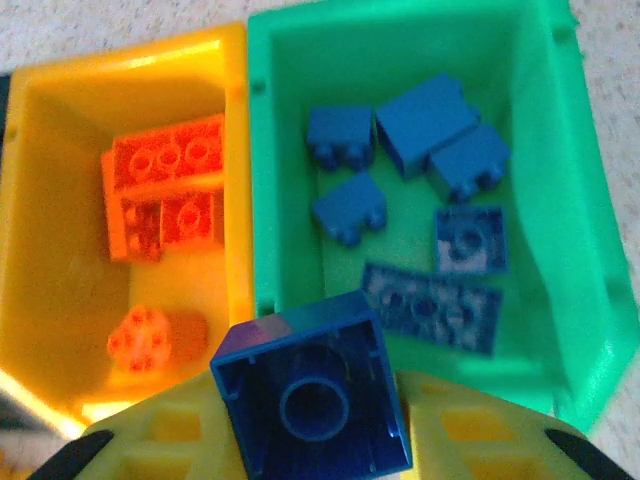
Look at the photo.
Prompt: Report the depth value at the yellow bin at (61,300). Use cm.
Response: 18.9

Prompt: Tell me the distance between the blue brick at (311,396) and the yellow bin at (61,300). Use cm.
Response: 16.5

Prompt: What's the depth of the spot at pixel (563,318) in this frame, in cm?
Response: 14.1

Prompt: The green bin at (574,251) — depth, in cm?
Response: 13.0

Prompt: Estimate depth: the blue brick at (311,396). Use cm.
Response: 8.1

